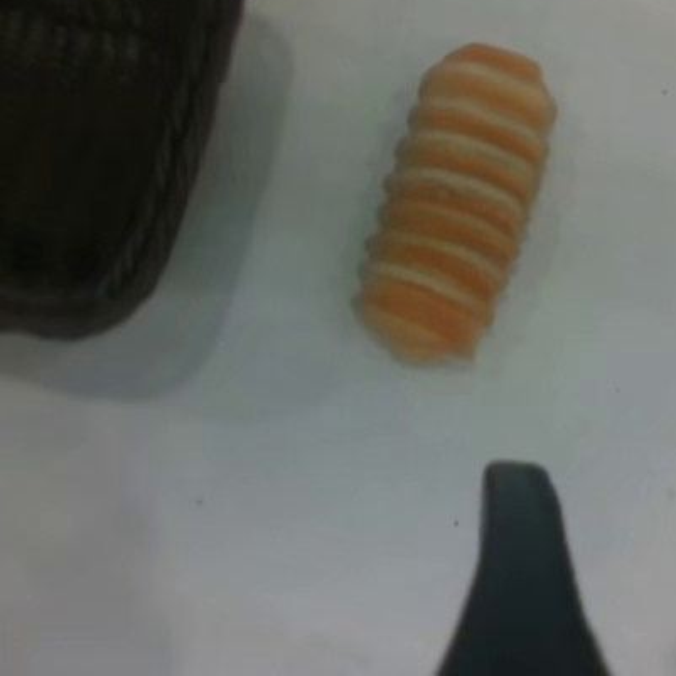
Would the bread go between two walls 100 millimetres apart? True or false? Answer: True.
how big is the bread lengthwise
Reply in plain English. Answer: Best guess, 143 millimetres.
